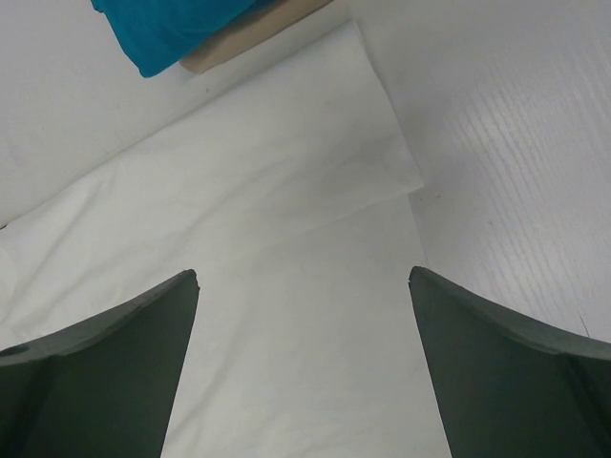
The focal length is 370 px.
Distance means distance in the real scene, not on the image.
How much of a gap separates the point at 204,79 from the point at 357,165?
12.4 cm

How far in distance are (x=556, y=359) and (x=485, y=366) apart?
0.090 feet

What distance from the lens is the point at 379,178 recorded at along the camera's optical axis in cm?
23.9

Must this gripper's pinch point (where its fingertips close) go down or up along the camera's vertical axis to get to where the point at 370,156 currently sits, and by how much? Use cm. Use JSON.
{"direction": "up", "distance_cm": 6.7}

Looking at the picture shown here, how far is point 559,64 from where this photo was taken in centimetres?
19.5

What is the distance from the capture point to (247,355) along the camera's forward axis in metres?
0.307

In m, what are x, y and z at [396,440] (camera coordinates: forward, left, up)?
(0.284, -0.069, -0.159)

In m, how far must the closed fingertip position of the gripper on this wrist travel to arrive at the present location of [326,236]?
0.112

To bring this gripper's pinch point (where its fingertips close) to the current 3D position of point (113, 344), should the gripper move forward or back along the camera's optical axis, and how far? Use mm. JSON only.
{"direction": "back", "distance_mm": 64}

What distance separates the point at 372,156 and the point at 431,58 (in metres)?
0.064

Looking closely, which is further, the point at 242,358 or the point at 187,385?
the point at 187,385

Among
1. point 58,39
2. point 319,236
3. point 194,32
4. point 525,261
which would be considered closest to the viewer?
point 194,32

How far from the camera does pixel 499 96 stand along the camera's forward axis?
207mm

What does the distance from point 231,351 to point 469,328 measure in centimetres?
24.9

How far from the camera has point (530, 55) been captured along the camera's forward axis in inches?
7.77

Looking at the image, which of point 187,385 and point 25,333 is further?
point 25,333

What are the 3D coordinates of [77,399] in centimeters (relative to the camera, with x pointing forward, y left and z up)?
(7.2, 4.5, -3.2)

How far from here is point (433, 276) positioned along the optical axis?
0.129 metres

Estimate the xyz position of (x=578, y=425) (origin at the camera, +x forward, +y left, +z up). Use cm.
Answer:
(6.1, -4.5, -3.2)

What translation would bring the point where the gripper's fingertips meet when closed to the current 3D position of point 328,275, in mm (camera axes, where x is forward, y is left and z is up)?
(117, -17, -12)

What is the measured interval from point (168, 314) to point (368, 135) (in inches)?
6.58

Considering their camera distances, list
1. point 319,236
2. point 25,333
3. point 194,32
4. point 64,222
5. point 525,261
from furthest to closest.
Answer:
1. point 25,333
2. point 64,222
3. point 319,236
4. point 525,261
5. point 194,32

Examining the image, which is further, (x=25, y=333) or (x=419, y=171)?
(x=25, y=333)

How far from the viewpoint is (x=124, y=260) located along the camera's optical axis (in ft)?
1.055

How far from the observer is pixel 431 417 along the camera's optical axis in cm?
27.0

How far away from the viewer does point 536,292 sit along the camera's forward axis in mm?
227

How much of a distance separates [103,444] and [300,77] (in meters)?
0.218
